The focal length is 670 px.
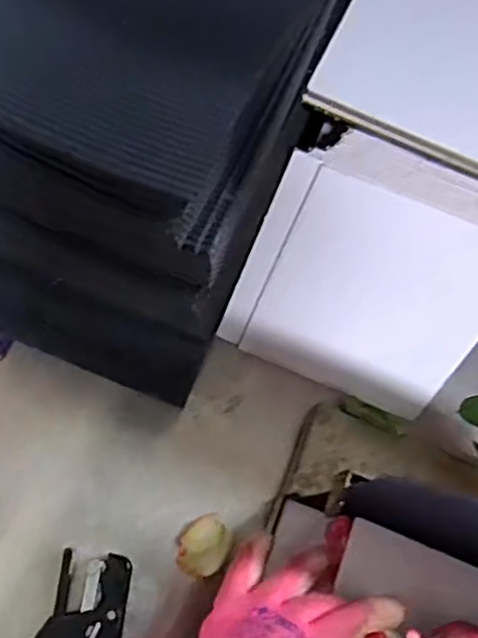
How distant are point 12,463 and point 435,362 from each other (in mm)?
347

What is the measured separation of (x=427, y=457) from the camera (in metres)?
0.55

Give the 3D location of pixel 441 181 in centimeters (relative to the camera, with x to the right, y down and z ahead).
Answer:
(13.2, -9.1, 48.0)

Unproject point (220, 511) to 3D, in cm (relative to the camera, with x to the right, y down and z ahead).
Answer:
(-1.7, 15.5, 53.0)

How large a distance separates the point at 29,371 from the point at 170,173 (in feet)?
1.00

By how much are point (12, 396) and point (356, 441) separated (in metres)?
0.28

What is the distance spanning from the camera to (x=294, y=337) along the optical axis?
0.56m

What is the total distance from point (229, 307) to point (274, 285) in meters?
0.05

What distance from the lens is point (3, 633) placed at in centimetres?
47.7

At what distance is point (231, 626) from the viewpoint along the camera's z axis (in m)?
0.40

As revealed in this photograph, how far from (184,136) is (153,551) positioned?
345 mm

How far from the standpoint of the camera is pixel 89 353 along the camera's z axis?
52.1 cm

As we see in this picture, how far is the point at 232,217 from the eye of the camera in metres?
0.35

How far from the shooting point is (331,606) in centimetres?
41.4

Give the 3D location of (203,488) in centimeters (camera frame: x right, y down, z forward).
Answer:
(-3.1, 13.9, 53.7)

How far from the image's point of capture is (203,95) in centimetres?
30.0

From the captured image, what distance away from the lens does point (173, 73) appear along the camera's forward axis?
0.30 m

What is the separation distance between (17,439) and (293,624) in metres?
0.27
